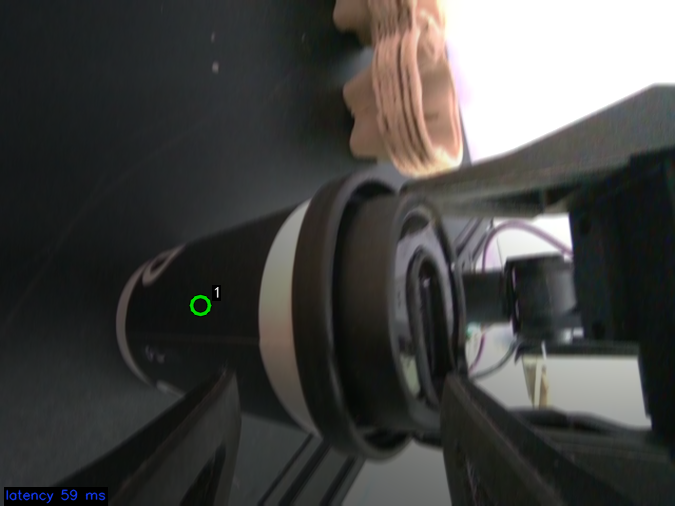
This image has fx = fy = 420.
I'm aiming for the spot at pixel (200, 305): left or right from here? I'd say left.
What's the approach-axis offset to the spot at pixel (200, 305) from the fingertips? Close to 3.3 centimetres.
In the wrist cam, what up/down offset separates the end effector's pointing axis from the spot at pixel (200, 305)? Approximately 0.4 centimetres up.
